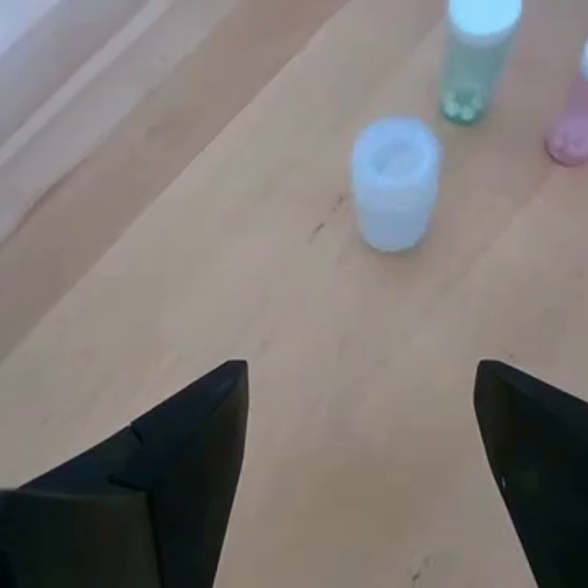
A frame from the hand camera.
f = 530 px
- Would the green-filled bottle located at column 479, row 33 mostly fit inside a crop of the image's left half?
= no
- Which side edge of the image, right or left, would the green-filled bottle located at column 479, row 33 reach first if pushed sideways along the shortest route out?
= right
